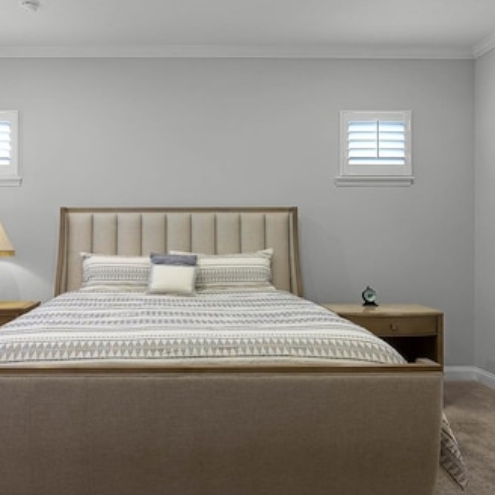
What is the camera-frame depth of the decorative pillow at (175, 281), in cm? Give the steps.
Opposite edges: (148, 279), (196, 281)
Physical size across the line of sight ≈ 31.3 cm
Size in the image = √((196 - 148)² + (281 - 279)²) = 48 px
Focal length ≈ 520 px
Distance from the camera = focal length × physical size / size in the image = 520 × 31.3 / 48 = 339.1 cm
